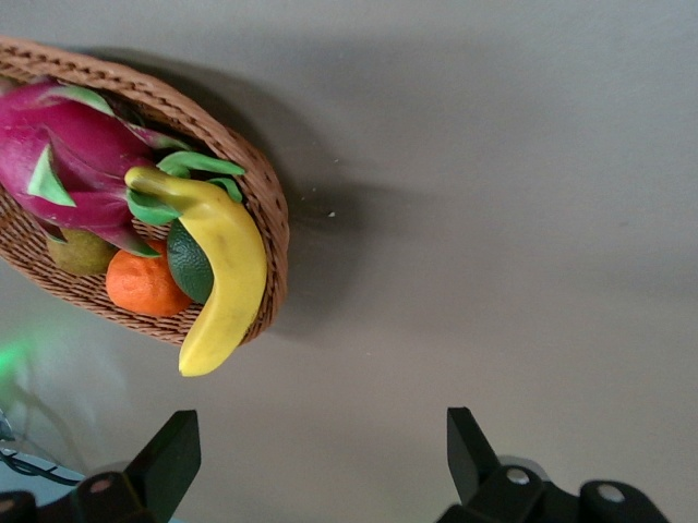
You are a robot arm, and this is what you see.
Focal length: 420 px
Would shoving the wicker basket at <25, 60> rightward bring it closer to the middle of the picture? Yes
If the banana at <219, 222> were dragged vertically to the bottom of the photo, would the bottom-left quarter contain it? Yes
